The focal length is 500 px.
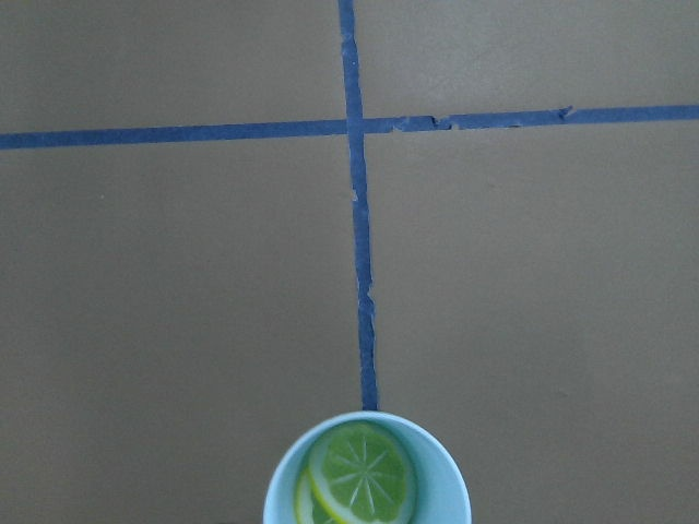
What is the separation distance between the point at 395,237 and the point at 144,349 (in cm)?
15.7

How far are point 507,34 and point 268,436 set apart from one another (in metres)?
0.286

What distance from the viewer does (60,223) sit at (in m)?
0.296

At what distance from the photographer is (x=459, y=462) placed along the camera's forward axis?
0.900ft

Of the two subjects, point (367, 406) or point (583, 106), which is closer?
point (367, 406)

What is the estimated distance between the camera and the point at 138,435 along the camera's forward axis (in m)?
0.275

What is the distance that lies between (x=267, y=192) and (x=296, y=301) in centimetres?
6.8

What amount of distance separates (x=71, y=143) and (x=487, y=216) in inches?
10.03

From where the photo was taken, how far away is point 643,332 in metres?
0.289

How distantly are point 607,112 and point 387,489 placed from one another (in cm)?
25.9

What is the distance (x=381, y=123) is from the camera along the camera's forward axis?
311 millimetres

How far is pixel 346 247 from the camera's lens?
29.6 cm

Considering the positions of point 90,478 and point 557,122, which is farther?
point 557,122

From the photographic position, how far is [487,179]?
305 millimetres

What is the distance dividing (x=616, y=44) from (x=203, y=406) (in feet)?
1.108

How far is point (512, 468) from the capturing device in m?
0.274

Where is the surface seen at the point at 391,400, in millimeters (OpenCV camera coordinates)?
(23, 77, 280)

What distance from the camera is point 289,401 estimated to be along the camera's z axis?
279mm

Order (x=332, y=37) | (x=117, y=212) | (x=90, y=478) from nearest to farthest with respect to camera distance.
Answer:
1. (x=90, y=478)
2. (x=117, y=212)
3. (x=332, y=37)

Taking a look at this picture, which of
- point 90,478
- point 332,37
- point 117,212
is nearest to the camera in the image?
point 90,478

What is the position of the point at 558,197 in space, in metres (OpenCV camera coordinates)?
(0.125, -0.038, 0.304)

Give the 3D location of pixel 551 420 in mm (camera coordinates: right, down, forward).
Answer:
(111, 89, 279)
